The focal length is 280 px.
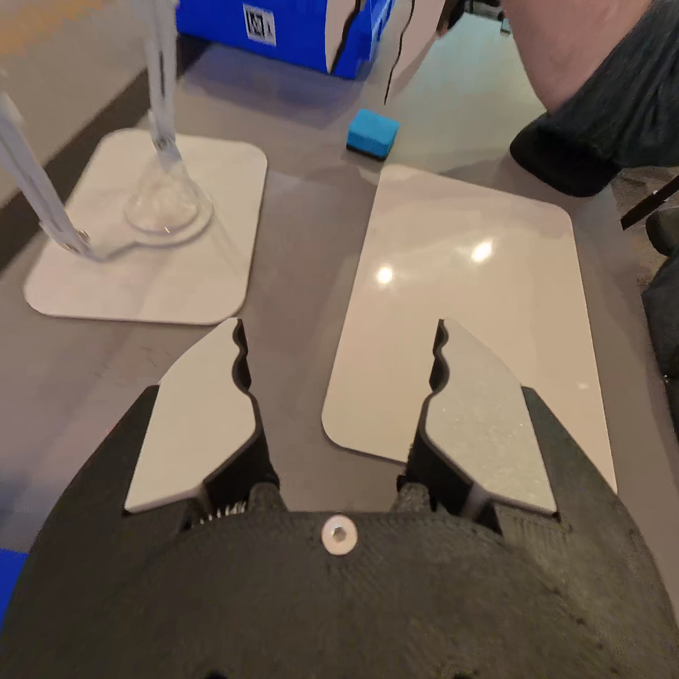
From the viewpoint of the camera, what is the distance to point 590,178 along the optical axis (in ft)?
1.136

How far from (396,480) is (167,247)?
0.271 metres

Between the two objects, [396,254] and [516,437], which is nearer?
[516,437]

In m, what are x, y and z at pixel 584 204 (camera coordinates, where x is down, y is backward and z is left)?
(-0.165, -0.349, -0.299)

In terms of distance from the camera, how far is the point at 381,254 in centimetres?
28.2

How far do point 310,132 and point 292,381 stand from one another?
312 millimetres

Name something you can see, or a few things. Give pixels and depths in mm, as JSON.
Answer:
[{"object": "white base plate", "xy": [147, 257], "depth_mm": 248}, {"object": "blue box", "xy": [275, 33], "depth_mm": 375}, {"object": "blue eraser", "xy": [373, 134], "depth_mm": 326}, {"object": "blank whiteboard", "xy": [459, 294], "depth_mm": 273}]

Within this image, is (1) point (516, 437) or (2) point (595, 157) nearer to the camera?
(1) point (516, 437)

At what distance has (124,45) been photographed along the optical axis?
14.75 inches

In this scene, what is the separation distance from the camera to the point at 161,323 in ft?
0.753

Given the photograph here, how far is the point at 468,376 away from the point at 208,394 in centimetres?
7.8

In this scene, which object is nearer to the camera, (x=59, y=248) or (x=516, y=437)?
(x=516, y=437)

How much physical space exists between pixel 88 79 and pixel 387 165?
1.215ft

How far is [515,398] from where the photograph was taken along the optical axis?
81mm

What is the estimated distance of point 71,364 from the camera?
210 mm

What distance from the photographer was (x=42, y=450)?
0.611ft

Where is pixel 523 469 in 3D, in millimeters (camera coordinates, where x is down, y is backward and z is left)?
(29, -63, -41)

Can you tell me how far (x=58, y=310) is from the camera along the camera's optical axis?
221mm
